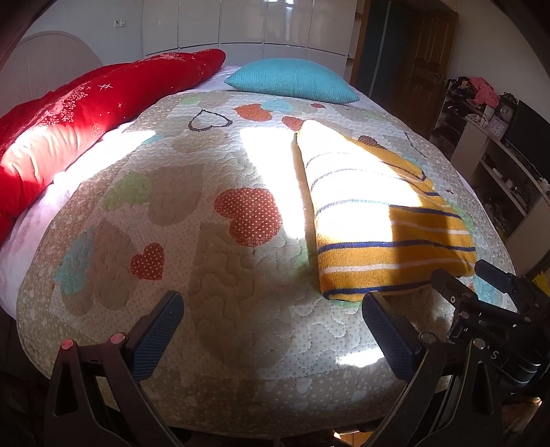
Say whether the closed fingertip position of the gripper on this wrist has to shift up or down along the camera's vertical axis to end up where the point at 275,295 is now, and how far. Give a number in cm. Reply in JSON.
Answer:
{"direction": "down", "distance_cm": 2.3}

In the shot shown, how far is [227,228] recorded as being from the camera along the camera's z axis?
227mm

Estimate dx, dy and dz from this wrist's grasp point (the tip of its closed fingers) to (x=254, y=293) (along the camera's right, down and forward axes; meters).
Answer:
(-0.016, 0.022, 0.048)

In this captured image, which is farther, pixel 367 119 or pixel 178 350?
pixel 367 119

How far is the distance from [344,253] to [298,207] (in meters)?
0.100

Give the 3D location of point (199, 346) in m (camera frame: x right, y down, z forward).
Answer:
(-0.059, 0.093, 0.143)

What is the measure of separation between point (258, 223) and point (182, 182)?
0.135 m

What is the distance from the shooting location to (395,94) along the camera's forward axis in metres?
2.305

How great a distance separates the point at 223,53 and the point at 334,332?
4.949ft

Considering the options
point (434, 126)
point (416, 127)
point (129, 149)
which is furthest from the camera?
point (416, 127)

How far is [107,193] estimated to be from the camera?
0.248 meters

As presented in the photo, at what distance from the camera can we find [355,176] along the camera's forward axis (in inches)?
8.36

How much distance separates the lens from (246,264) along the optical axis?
19.9 centimetres

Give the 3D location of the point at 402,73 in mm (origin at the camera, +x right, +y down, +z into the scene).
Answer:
(1913, -2298, 2020)

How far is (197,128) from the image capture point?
41.2 cm

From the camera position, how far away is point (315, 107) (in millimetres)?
531

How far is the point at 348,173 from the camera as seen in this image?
0.216 metres

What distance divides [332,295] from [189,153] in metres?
0.317

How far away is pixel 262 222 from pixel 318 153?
11.6cm

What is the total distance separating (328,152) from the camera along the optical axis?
25.0cm

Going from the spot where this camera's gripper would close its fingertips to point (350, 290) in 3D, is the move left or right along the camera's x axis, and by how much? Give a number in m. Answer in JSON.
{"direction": "right", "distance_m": 0.064}

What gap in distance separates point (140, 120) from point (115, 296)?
0.495 metres

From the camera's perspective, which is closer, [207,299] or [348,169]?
[207,299]

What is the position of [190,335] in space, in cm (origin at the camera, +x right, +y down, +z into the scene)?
(-6.7, 8.6, 14.7)

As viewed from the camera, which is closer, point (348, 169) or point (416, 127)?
point (348, 169)

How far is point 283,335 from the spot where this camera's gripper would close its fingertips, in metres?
0.059

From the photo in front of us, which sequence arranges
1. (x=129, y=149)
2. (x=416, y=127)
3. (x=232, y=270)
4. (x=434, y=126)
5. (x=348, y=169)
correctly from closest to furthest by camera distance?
1. (x=232, y=270)
2. (x=348, y=169)
3. (x=129, y=149)
4. (x=434, y=126)
5. (x=416, y=127)
